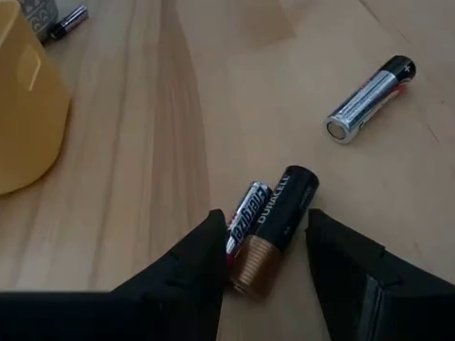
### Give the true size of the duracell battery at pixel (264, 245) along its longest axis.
48 millimeters.

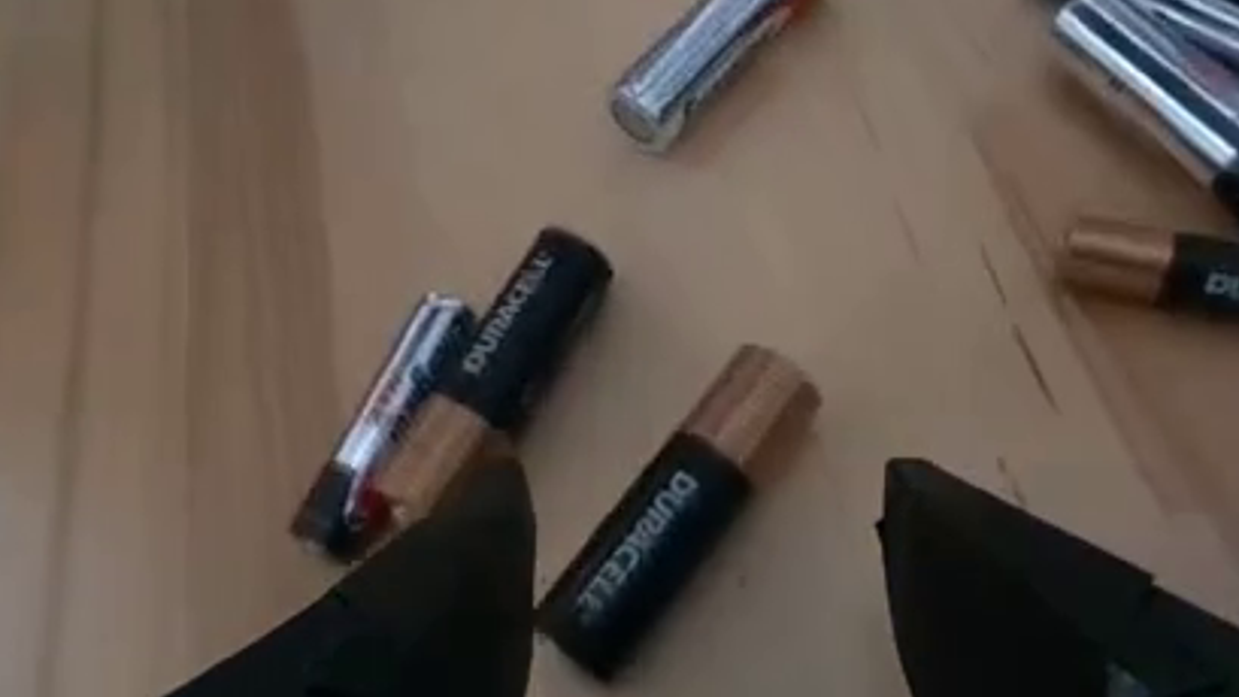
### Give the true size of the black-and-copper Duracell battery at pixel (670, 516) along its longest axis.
48 millimeters.

